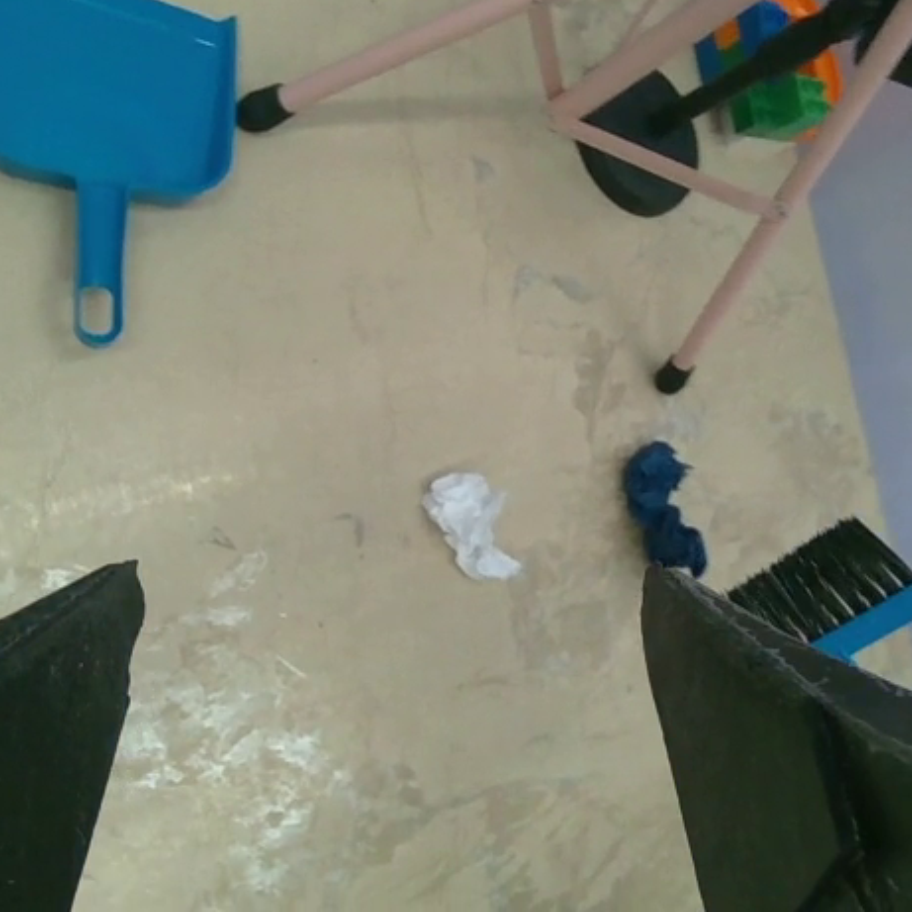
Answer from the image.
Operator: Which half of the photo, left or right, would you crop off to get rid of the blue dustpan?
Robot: left
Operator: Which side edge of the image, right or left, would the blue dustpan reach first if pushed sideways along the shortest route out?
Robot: left
